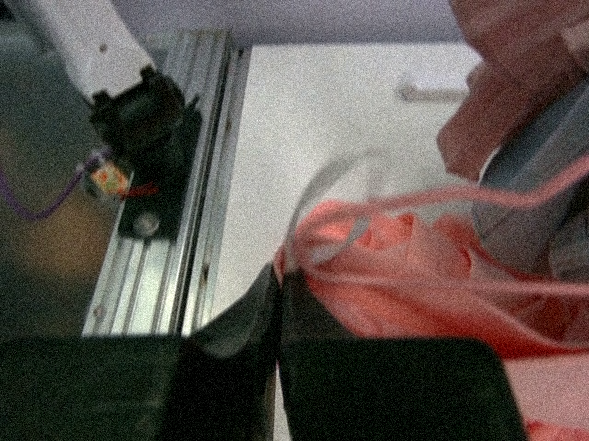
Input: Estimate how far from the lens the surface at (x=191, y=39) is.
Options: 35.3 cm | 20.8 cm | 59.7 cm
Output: 59.7 cm
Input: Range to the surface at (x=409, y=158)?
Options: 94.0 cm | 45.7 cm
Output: 45.7 cm
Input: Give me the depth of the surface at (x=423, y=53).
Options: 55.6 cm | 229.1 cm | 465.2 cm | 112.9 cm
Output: 55.6 cm
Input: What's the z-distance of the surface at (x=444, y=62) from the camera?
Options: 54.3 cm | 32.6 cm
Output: 54.3 cm
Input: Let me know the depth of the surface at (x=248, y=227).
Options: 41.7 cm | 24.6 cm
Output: 41.7 cm
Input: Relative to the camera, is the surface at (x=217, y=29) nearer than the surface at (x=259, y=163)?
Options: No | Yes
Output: No
